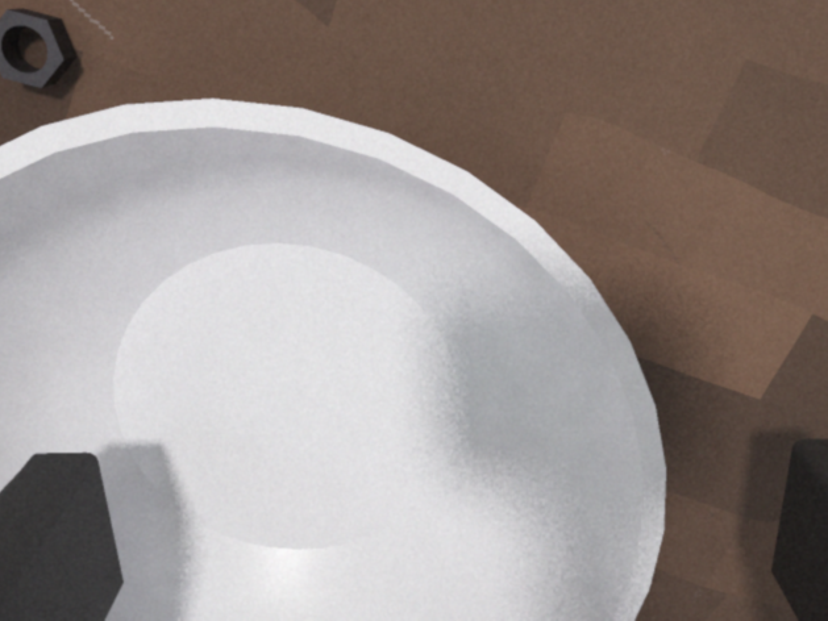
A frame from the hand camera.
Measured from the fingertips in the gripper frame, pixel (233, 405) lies 36mm left, 7mm up and 21mm forward.
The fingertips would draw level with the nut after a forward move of 23mm.
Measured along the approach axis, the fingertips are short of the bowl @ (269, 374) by 21mm.
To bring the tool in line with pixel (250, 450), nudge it left.
